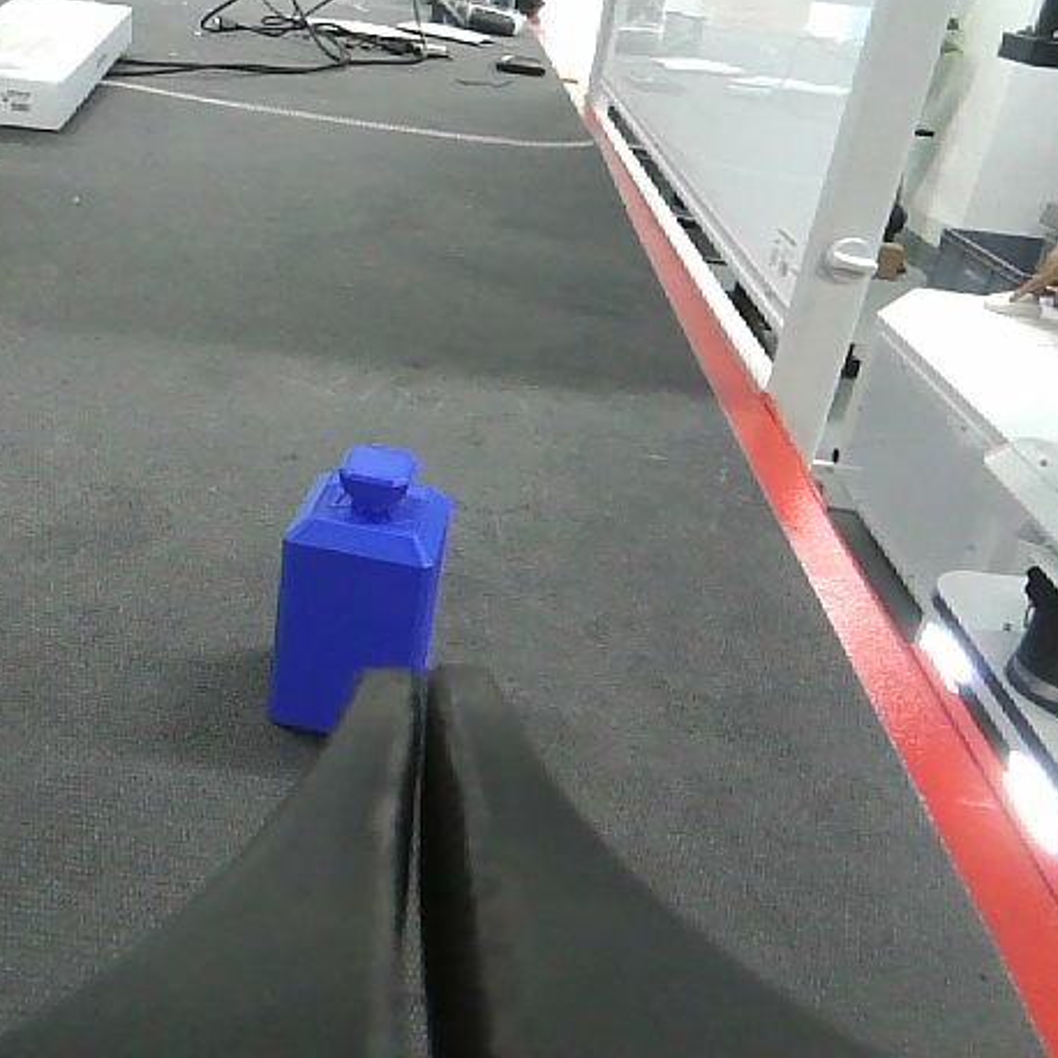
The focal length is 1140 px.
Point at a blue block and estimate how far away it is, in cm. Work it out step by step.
Pixel: (368, 537)
Edge pixels: (283, 578), (436, 601)
Size in the image = √((436 - 283)² + (601 - 578)²) = 155 px
Real size ≈ 4.5 cm
Distance from the camera = focal length · real size / size in the image = 1140 · 4.5 / 155 = 33.1 cm
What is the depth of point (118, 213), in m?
0.846
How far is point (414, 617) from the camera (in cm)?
33.4
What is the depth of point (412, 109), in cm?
138.9
